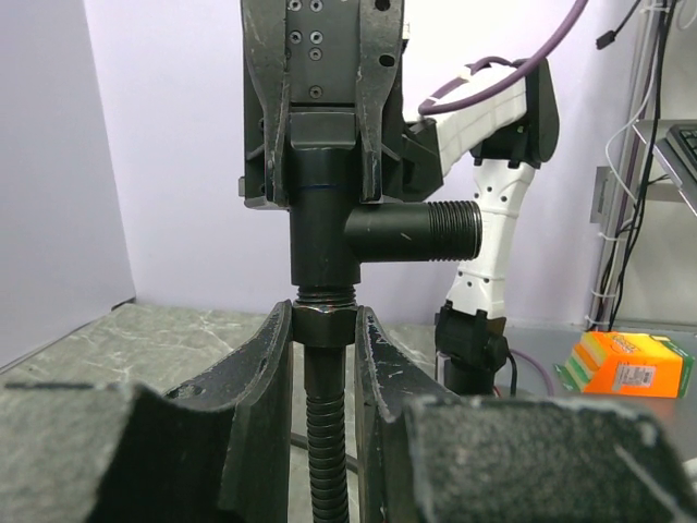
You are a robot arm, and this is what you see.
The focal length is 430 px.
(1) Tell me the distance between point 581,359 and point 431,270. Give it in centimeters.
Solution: 31.4 centimeters
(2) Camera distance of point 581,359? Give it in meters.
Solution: 0.648 meters
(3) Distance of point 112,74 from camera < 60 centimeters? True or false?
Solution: False
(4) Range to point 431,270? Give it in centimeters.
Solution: 86.2 centimeters
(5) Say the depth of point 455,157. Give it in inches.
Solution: 15.7 inches
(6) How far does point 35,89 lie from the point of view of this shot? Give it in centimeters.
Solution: 74.5 centimeters
